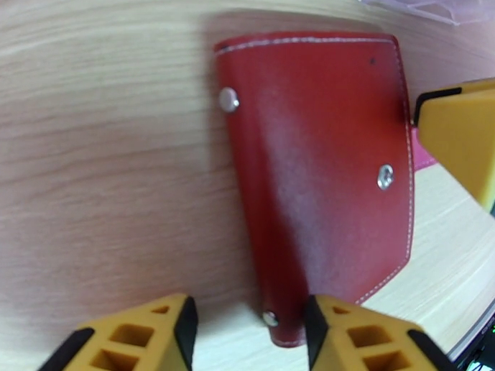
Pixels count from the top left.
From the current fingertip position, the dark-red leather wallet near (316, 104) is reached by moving 2 cm right, 6 cm up and 3 cm forward.
